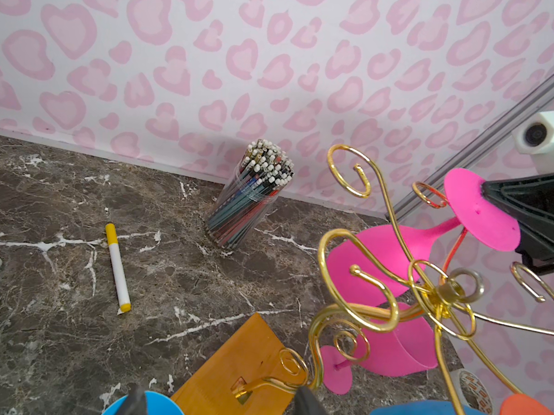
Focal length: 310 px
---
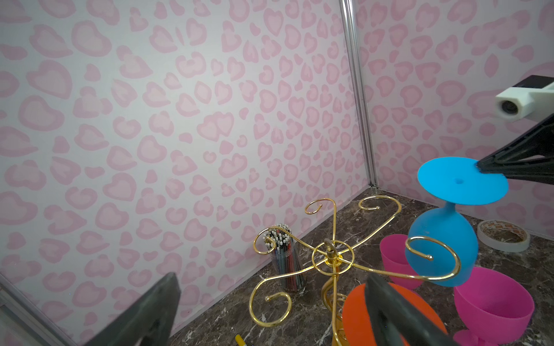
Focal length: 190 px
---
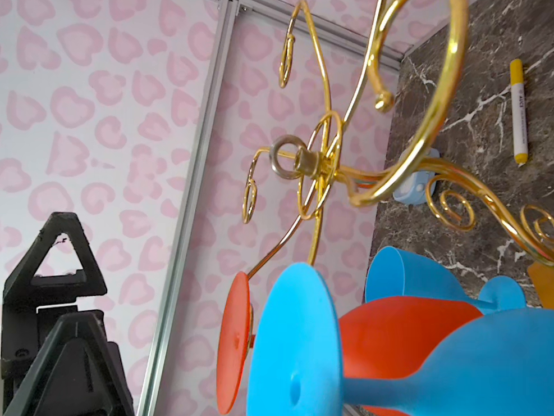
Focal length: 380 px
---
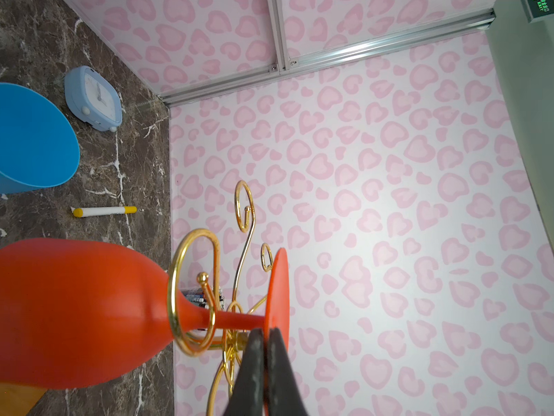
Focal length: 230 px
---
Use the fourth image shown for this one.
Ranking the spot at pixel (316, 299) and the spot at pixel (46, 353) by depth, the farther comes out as the spot at pixel (316, 299).
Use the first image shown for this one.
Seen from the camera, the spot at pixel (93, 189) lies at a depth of fifty centimetres.
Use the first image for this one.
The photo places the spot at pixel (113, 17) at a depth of forty-three centimetres.
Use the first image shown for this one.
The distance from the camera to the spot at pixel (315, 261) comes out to seventy centimetres.
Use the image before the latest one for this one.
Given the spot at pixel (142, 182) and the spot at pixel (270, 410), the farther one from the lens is the spot at pixel (142, 182).
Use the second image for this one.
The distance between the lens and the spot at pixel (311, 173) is eighty centimetres.
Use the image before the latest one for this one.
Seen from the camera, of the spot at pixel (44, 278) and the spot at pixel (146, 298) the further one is the spot at pixel (146, 298).
